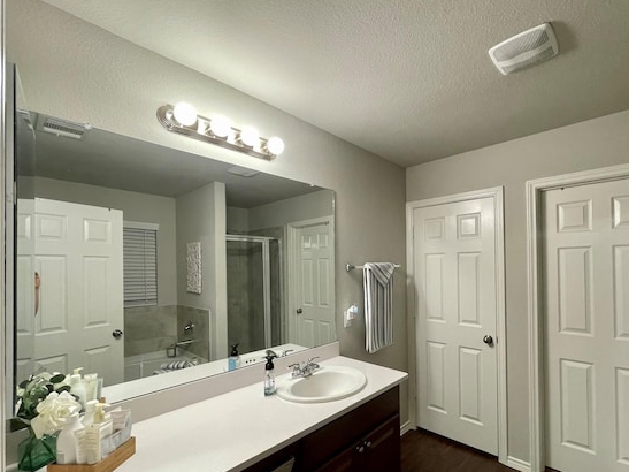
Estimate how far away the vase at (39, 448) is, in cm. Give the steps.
Edges: (29, 428), (29, 471)
Actual span ≈ 13.3 cm
Apparent span = 471 - 428 = 43 px
Focal length ≈ 300 px
Depth = focal length · actual span / apparent span = 300 · 13.3 / 43 = 92.8 cm
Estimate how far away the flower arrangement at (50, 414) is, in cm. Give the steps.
Edges: (45, 371), (45, 466)
Actual span ≈ 28.4 cm
Apparent span = 466 - 371 = 95 px
Depth = focal length · actual span / apparent span = 300 · 28.4 / 95 = 89.7 cm
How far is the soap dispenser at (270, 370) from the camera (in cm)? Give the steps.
Edges: (270, 350), (270, 396)
Actual span ≈ 21.9 cm
Apparent span = 396 - 350 = 46 px
Depth = focal length · actual span / apparent span = 300 · 21.9 / 46 = 142.8 cm
